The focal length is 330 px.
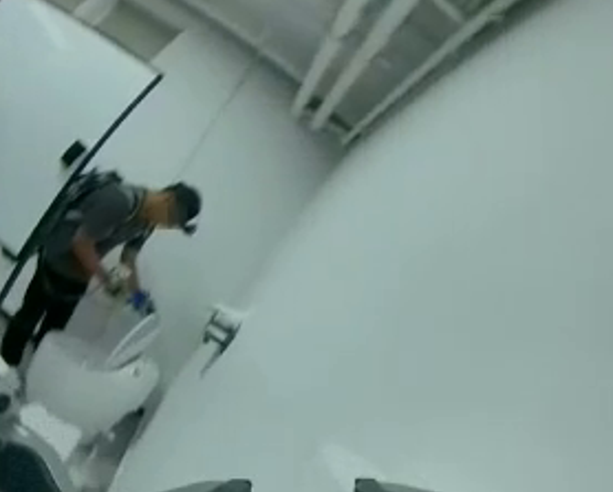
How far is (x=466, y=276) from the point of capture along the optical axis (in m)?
0.34

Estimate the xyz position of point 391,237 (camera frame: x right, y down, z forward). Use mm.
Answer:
(156, -18, 609)

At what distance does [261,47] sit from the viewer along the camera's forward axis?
220.3 cm

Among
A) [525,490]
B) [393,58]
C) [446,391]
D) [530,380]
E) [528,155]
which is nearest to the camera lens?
[525,490]

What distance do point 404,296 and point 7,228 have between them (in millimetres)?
1297

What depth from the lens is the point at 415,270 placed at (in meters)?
0.44

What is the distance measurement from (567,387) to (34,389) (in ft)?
6.26

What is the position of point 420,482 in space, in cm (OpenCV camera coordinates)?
(8.4, 16.5, 19.3)

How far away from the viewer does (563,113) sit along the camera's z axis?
0.39 meters

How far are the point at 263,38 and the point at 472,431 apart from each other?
2593mm

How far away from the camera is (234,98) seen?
7.430 ft

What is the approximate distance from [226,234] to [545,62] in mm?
1866

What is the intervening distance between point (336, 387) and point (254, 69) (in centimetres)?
246.7

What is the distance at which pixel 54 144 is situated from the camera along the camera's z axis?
1027 millimetres

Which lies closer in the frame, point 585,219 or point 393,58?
point 585,219

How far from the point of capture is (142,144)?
2051 millimetres

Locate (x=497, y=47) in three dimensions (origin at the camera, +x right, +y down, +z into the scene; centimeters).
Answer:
(62.4, -68.0, 98.5)

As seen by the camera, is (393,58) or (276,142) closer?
(393,58)

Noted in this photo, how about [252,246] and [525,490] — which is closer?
[525,490]

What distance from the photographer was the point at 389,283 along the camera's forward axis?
48.1cm

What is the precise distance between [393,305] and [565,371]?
255 mm

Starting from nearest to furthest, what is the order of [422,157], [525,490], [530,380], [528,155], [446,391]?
1. [525,490]
2. [530,380]
3. [446,391]
4. [528,155]
5. [422,157]

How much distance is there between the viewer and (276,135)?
2312 millimetres
